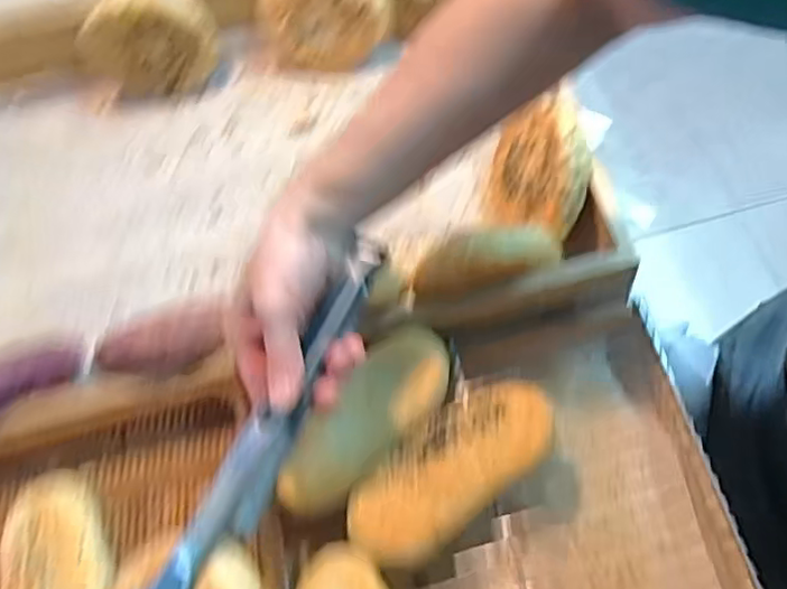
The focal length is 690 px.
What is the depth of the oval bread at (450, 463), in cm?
47.3
